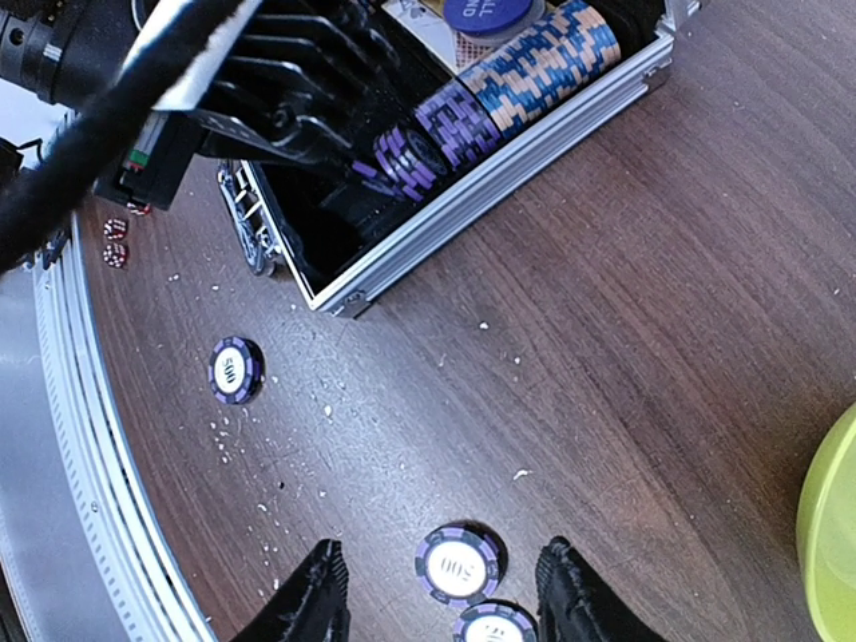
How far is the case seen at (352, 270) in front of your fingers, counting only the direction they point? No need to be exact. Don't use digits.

Twelve centimetres

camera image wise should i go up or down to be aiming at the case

Up

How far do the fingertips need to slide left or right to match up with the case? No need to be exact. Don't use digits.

Left: four centimetres

